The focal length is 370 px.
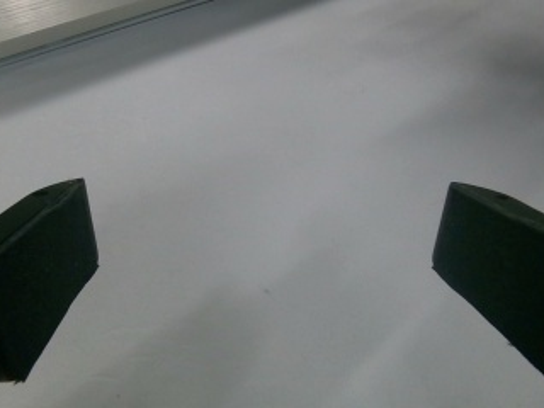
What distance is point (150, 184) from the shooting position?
0.562 ft

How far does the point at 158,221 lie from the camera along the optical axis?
0.160 metres

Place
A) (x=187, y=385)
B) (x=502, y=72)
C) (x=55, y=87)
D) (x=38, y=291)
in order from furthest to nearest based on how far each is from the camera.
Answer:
(x=502, y=72) > (x=55, y=87) > (x=187, y=385) > (x=38, y=291)

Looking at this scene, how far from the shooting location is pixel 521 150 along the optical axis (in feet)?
0.720

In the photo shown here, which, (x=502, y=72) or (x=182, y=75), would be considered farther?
(x=502, y=72)

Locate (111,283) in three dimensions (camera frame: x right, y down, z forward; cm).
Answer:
(-6.4, 3.1, 14.1)

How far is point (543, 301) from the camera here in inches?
2.82

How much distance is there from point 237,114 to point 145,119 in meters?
0.051

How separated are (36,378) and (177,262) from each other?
6.2 centimetres

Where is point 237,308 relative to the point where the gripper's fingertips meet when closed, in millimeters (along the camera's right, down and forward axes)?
(-14, 38, 30)

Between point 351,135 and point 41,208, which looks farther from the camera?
point 351,135

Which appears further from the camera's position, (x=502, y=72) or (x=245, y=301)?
(x=502, y=72)

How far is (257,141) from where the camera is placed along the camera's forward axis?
197 millimetres

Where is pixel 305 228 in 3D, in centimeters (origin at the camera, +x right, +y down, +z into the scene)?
(1.5, 1.1, 16.8)

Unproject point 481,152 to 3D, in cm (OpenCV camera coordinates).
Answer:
(11.6, -2.9, 21.4)

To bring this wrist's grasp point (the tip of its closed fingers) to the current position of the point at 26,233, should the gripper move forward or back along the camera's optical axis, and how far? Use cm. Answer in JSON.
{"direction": "back", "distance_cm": 4.7}

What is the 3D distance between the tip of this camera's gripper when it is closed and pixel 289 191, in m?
0.069

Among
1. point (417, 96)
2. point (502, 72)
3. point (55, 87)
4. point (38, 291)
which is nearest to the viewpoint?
point (38, 291)

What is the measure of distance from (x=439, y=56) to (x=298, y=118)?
12.8 cm

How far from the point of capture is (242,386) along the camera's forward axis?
0.126 m

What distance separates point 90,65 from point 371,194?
0.595 ft

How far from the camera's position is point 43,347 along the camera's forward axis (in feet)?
0.226

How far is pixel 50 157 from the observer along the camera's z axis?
0.173 metres

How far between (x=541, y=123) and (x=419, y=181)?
104 mm

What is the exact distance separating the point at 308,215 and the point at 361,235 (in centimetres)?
2.5

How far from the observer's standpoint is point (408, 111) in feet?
0.748

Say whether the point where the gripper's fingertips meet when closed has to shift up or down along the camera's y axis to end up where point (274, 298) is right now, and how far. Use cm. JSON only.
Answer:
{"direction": "down", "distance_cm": 3.5}
